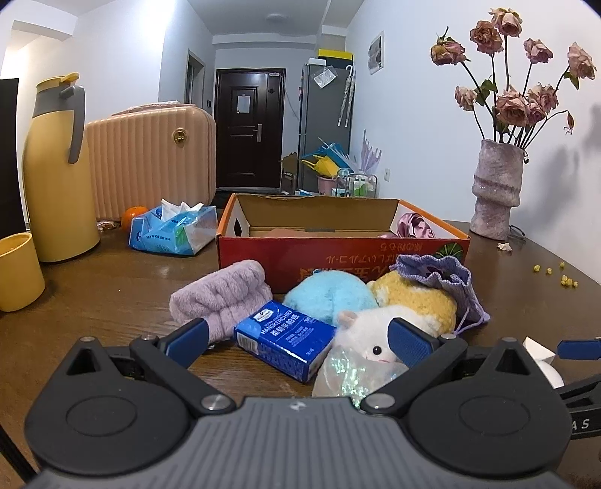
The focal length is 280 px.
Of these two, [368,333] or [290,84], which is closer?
[368,333]

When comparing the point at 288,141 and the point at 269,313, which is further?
the point at 288,141

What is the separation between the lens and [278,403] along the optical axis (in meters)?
0.058

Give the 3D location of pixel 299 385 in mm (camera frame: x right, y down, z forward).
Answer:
(1, 102, 197)

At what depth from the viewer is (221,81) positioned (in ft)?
12.912

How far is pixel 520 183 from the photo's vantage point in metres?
0.507

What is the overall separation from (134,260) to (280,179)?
14.340 ft

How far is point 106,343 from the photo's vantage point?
20.9cm

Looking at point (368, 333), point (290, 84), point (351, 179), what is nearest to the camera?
point (368, 333)

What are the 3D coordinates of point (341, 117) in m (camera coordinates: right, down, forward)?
(0.455, -1.450, 2.784)

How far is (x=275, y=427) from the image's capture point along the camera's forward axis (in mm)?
50

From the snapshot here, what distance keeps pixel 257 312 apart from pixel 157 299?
0.433 ft

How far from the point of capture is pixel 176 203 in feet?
1.662

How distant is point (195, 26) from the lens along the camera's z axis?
258.8 centimetres

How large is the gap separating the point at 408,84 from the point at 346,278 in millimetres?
1663

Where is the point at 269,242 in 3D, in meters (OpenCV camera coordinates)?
(-0.031, -0.009, 0.293)

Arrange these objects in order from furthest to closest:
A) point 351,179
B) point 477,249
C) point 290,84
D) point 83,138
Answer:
point 290,84
point 351,179
point 477,249
point 83,138

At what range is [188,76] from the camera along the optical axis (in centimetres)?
298.4

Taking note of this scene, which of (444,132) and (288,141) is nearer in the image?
(444,132)

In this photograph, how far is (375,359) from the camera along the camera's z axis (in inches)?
7.36

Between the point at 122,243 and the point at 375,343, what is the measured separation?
447 millimetres

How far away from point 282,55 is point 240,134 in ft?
5.009

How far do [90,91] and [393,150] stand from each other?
3014 millimetres
